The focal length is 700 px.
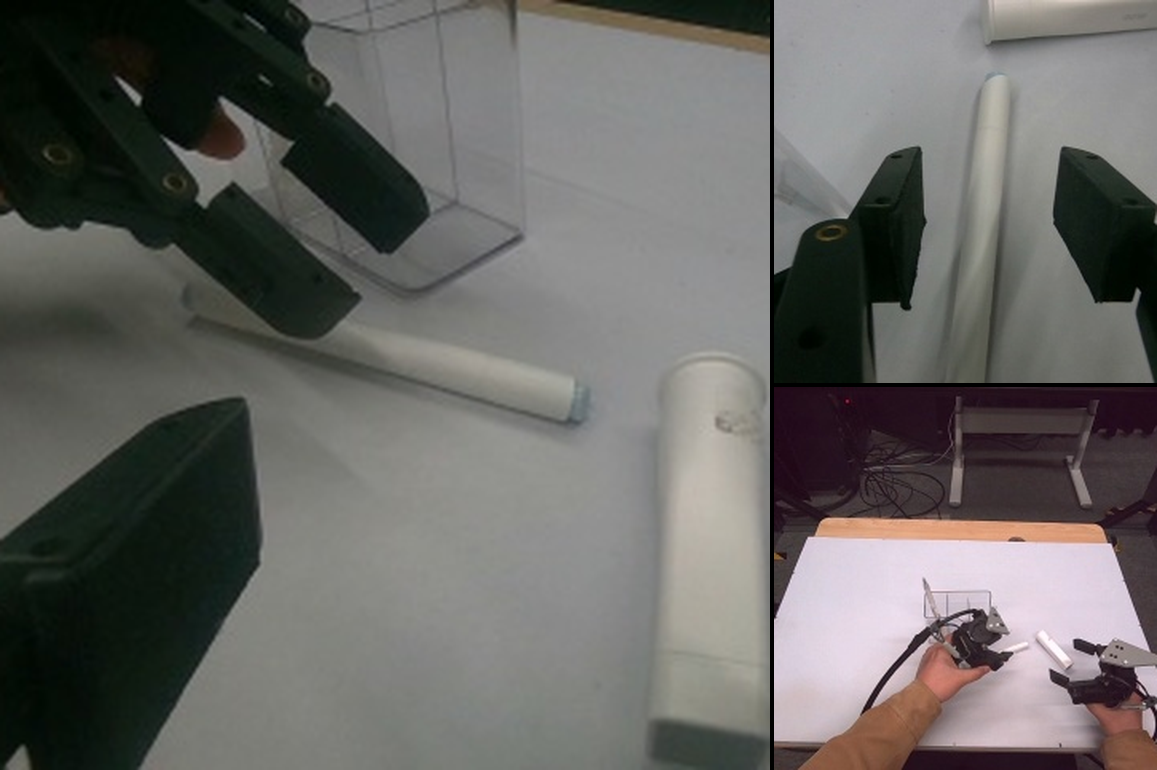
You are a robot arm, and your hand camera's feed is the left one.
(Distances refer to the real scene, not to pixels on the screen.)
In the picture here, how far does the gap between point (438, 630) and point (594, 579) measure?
0.036 meters

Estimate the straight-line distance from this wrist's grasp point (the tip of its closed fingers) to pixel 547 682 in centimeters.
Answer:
5.8

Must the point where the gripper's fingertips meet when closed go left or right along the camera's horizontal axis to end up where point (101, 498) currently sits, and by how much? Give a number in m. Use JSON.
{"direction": "left", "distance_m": 0.048}

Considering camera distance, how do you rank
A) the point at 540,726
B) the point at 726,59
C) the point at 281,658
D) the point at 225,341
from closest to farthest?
the point at 540,726 → the point at 281,658 → the point at 225,341 → the point at 726,59

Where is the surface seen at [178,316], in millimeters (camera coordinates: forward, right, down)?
(259, -72, -25)

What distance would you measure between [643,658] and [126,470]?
4.33 inches

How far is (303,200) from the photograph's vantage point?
0.271m

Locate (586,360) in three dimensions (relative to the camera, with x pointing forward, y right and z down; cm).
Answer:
(20.5, 6.1, -0.7)

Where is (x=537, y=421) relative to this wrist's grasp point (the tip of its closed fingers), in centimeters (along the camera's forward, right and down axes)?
(7.9, 1.8, 0.4)

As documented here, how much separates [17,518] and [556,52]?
40.0 centimetres

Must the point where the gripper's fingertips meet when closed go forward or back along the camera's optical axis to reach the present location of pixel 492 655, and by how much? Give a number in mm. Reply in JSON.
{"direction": "forward", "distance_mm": 31}

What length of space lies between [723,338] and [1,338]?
0.245 m

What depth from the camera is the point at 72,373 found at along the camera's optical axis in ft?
0.792

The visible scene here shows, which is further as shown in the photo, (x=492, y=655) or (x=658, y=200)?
(x=658, y=200)

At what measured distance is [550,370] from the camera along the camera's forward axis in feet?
0.610

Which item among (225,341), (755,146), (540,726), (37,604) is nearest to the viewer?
(37,604)

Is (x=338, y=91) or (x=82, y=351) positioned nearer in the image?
(x=338, y=91)

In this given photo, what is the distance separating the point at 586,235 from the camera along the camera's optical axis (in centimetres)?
25.9

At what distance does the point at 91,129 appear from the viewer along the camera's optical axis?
159mm

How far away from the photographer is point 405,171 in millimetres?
202

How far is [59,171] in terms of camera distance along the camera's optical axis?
0.151 meters

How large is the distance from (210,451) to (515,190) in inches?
7.97

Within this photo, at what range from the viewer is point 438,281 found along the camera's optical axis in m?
0.249

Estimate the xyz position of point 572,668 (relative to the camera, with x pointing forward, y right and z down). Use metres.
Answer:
(0.135, 0.038, 0.057)

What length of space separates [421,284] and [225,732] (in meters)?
0.156

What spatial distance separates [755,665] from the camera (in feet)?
0.356

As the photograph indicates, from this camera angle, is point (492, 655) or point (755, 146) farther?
point (755, 146)
